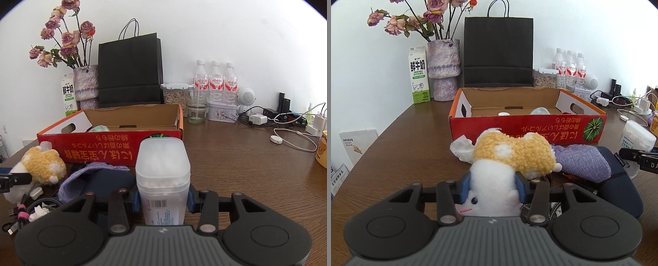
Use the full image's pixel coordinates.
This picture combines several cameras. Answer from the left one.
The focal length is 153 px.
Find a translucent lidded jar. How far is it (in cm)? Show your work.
Location: (163, 174)
Endpoints: (136, 182), (190, 180)
Apparent span = sqrt((190 - 136)^2 + (182 - 180)^2) = 54 px
Real span ≈ 3.7 cm
Distance from the camera = focal length * real span / apparent span = 153 * 3.7 / 54 = 10.5 cm
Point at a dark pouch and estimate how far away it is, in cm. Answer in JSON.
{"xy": [106, 182], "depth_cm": 16.8}
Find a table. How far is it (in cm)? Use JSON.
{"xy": [245, 163], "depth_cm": 26.8}
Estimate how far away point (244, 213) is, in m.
0.064
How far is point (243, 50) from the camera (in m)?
0.494
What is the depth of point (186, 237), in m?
0.051
